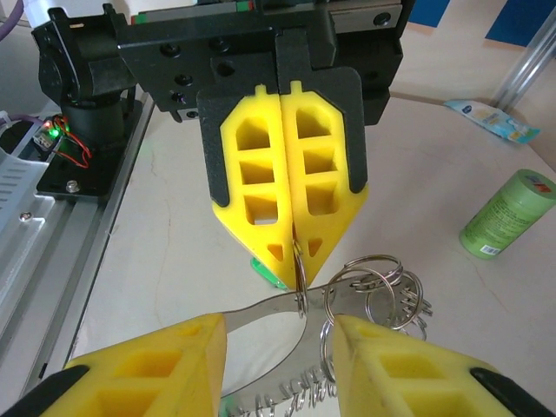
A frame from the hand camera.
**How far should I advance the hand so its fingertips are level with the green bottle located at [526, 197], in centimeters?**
Approx. 25.1 cm

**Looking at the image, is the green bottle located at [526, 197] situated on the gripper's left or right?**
Right

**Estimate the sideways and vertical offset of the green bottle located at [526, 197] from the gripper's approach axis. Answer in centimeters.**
25.4 cm right; 7.5 cm down

